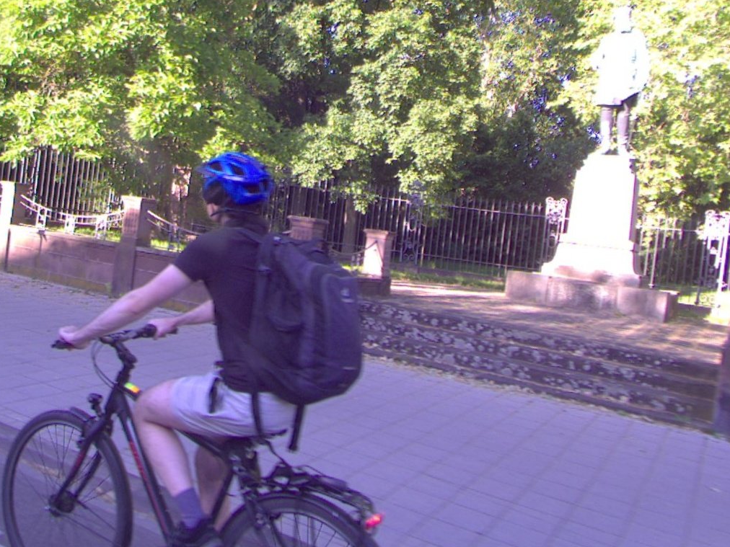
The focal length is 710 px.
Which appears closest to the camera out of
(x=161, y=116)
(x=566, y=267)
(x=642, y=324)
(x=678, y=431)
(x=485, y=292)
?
(x=678, y=431)

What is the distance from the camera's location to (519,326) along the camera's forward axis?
9442 millimetres

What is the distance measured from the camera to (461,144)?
1026 inches

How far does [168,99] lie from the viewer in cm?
980

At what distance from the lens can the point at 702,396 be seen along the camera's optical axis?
766cm

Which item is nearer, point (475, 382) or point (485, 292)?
point (475, 382)

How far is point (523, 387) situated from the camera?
7.69 meters

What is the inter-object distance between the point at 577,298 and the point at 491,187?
4820cm

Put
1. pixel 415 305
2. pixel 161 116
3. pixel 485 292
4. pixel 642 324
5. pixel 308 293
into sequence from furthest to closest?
pixel 485 292, pixel 642 324, pixel 415 305, pixel 161 116, pixel 308 293

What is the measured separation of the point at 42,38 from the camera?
9909 millimetres

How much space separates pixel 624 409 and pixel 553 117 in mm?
69171

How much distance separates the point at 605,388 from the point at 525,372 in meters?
0.81

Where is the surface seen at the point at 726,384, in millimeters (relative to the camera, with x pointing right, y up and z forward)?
(3259, -959, 6882)

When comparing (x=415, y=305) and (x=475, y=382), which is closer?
(x=475, y=382)

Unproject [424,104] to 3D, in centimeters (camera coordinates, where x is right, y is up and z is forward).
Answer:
(192, 530, 2326)

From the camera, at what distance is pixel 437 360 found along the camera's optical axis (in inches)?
335

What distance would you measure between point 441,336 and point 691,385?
2.69 m

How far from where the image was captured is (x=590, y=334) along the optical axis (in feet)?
31.5

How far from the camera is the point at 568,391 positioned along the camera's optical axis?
7828mm

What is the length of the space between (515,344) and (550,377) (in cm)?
90

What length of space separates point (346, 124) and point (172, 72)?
14646mm

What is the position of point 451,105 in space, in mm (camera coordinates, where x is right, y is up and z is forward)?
(2857, 5394, 23859)

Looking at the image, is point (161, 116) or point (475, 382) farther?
point (161, 116)
